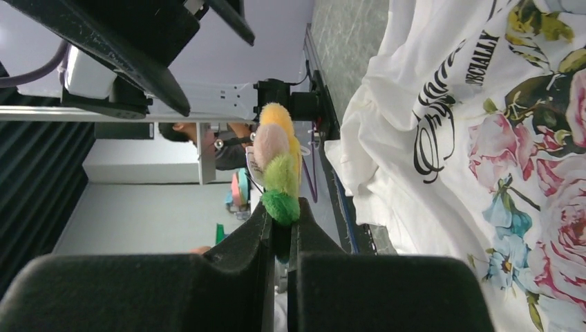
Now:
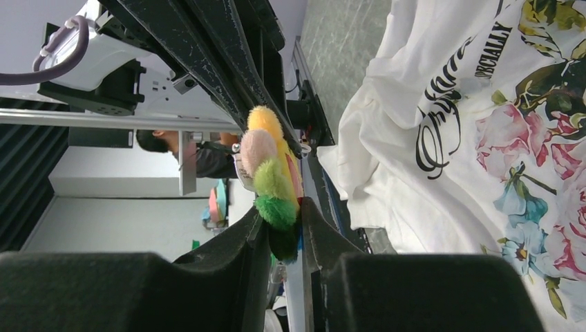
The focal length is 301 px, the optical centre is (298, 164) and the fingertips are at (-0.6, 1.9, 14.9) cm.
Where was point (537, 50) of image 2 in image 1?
[526, 60]
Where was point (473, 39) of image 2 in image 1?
[463, 45]
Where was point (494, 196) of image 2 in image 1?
[483, 206]
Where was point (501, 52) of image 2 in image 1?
[489, 61]
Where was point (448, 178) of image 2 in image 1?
[442, 183]
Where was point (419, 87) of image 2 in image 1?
[415, 89]
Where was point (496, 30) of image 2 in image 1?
[483, 39]
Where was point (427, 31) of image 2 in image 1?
[423, 31]
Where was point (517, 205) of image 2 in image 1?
[503, 217]
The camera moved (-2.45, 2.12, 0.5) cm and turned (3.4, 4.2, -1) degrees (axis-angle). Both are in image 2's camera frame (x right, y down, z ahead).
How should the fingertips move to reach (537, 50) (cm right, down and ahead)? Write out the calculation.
Match in image 1: (526, 60)
Lens distortion: small
With the camera's turn undone = (526, 60) rotated by (-3.4, -4.2, 1) degrees = (491, 88)
Disparity in x = 491 - 537 = -46 px
Pixels from centre = 491 - 298 = 193 px
Depth = (focal length * move right - pixels from centre * move ahead) / disparity = (301 * (-2.45) - 193 * 0.5) / (-46) = (-737.45 - 96.5) / (-46) = -833.95 / (-46) = 18.1 cm
Right of the camera ≈ 14.6 cm
Down from the camera ≈ -6.9 cm
Offset = (right, down, depth) - fingertips = (14.6, -6.9, 18.1) - (-0.6, 1.9, 14.9) = (15.2, -8.8, 3.2) cm
Between the fingers? no
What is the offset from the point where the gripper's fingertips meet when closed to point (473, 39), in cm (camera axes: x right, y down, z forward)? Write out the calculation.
Match in image 1: (463, 45)
Lens distortion: small
With the camera's turn undone = (463, 45) rotated by (-3.4, -4.2, 1) degrees = (434, 72)
Disparity in x = 434 - 473 = -39 px
Pixels from centre = 434 - 298 = 136 px
Depth = (focal length * move right - pixels from centre * move ahead) / disparity = (301 * (-2.45) - 136 * 0.5) / (-39) = (-737.45 - 68) / (-39) = -805.45 / (-39) = 20.7 cm
Right of the camera ≈ 12.2 cm
Down from the camera ≈ -8.7 cm
Offset = (right, down, depth) - fingertips = (12.2, -8.7, 20.7) - (-0.6, 1.9, 14.9) = (12.8, -10.6, 5.8) cm
Between the fingers? no
